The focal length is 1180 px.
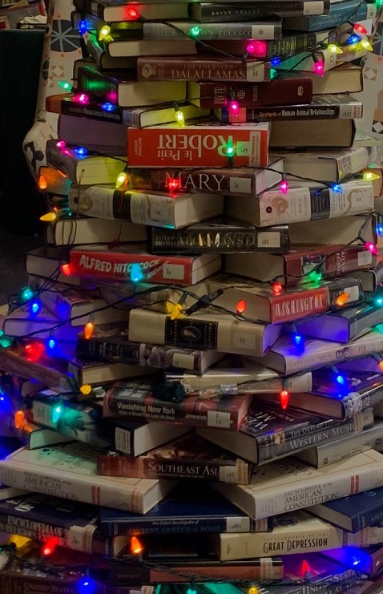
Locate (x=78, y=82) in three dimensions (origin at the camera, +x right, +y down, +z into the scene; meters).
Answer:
(-0.20, -0.38, 2.07)

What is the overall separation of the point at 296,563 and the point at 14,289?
2267mm

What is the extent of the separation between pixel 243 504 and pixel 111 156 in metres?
0.63

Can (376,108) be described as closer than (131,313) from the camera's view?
No

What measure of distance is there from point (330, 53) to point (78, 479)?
2.72 ft

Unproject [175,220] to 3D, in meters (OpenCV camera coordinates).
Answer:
(-0.03, -0.12, 1.89)

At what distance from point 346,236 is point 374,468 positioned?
0.40 m

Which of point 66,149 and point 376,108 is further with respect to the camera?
point 376,108

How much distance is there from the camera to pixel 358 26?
2139 millimetres

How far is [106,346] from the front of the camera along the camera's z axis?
76.1 inches

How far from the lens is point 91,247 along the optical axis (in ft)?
6.66

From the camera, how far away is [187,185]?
1.92 meters

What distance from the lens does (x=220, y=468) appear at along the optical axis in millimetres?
1845

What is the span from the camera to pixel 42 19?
15.6 ft

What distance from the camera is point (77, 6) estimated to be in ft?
6.86

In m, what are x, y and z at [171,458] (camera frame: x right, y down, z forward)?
(-0.03, 0.25, 1.88)

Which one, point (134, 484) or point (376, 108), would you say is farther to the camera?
point (376, 108)

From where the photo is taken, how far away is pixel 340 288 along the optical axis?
1.99m

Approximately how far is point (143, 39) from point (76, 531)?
0.81 m

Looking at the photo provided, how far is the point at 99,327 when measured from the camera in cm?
199

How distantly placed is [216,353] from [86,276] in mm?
261
